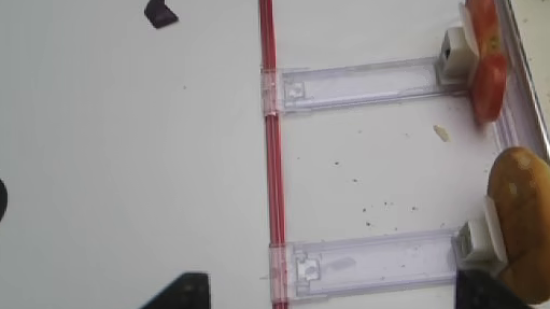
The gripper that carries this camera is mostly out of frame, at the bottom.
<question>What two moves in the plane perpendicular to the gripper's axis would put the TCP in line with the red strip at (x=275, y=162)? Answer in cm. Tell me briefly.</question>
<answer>The gripper should go 3.8 cm left and 5.3 cm down.</answer>
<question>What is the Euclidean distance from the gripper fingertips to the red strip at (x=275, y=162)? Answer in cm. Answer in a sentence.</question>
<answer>The separation between the fingertips and the red strip at (x=275, y=162) measures 26.6 cm.</answer>
